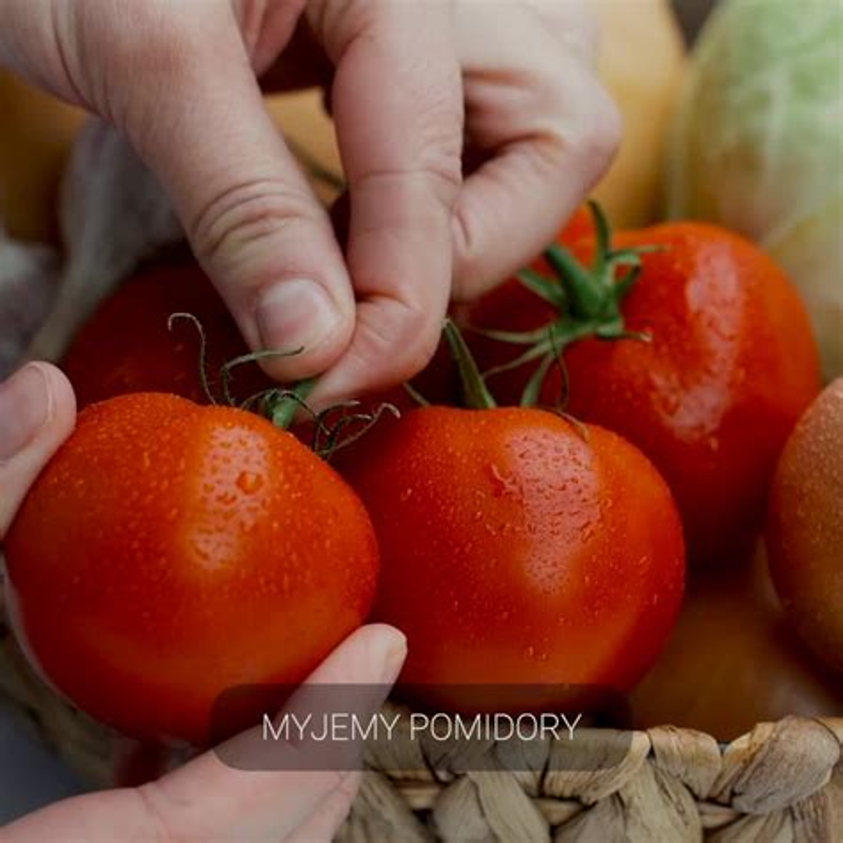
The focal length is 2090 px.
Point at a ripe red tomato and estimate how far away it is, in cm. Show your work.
Pixel: (687, 372)
Edge pixels: (573, 248), (772, 468)
Size in pixels = sqrt((772 - 573)**2 + (468 - 248)**2) = 297 px
Actual size ~ 5.5 cm
Depth = focal length * actual size / size in pixels = 2090 * 5.5 / 297 = 38.7 cm
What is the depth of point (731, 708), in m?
0.383
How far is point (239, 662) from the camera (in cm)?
30.9
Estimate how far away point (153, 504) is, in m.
0.305
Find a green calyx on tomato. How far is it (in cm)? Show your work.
Pixel: (287, 399)
Edge pixels: (168, 326), (361, 434)
Size in pixels = sqrt((361 - 168)**2 + (434 - 326)**2) = 221 px
Actual size ~ 3.6 cm
Depth = focal length * actual size / size in pixels = 2090 * 3.6 / 221 = 34.0 cm
